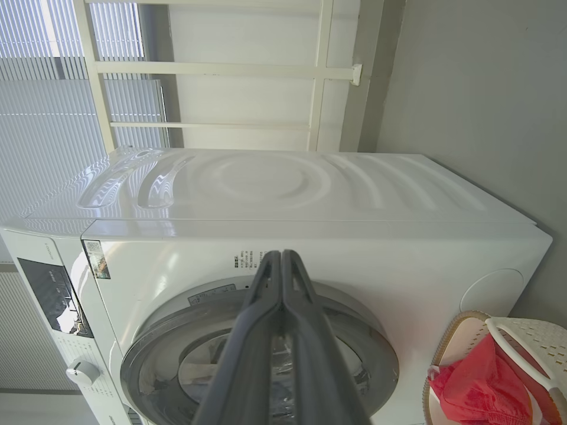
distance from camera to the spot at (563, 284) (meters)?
0.419 meters
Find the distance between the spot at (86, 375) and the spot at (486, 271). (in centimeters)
63.0 centimeters
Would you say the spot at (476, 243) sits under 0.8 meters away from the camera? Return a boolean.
True
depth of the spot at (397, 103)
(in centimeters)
90.3 centimeters
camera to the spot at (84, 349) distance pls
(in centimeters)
43.3 centimeters
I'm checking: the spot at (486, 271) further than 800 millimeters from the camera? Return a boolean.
False
